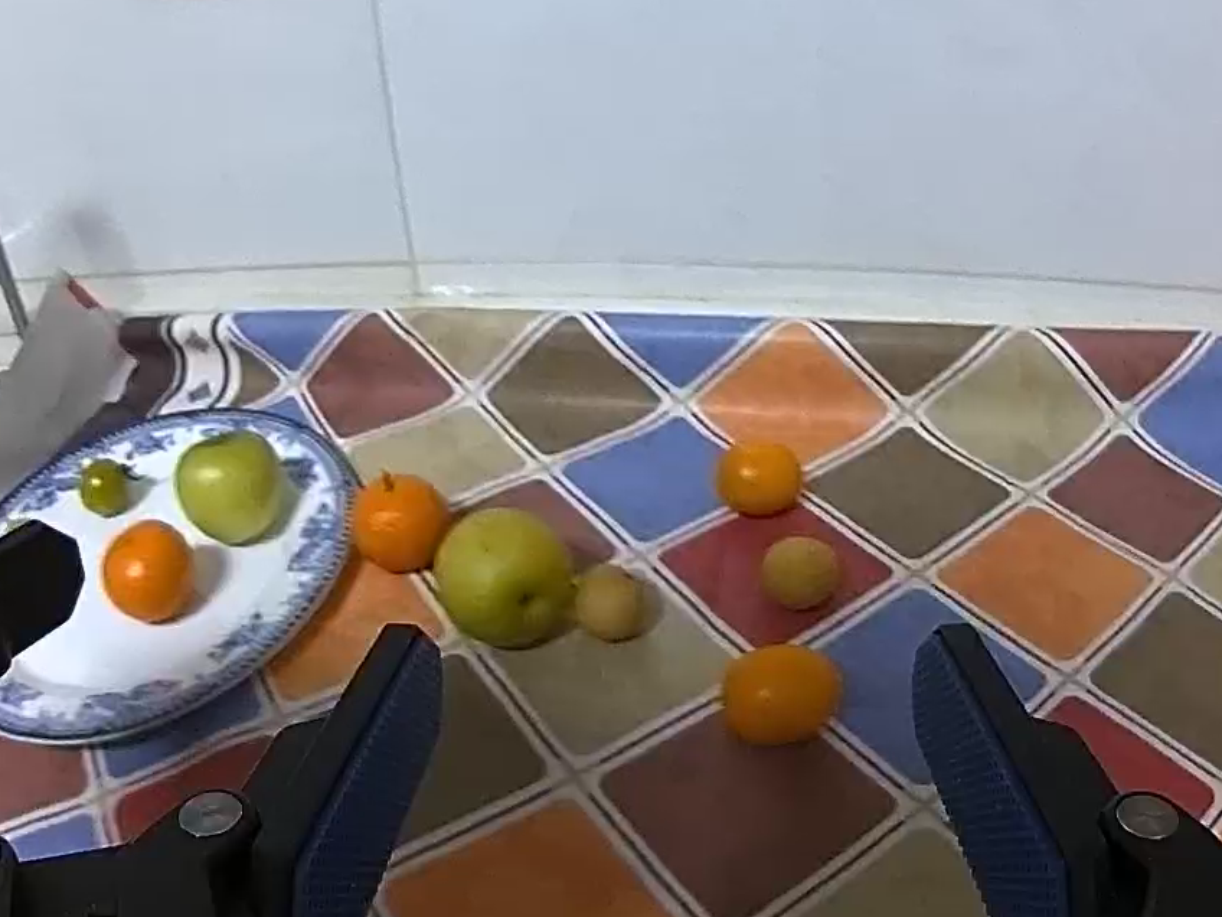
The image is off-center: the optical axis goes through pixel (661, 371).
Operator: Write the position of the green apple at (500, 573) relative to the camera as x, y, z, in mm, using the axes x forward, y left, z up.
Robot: (293, 60, -60)
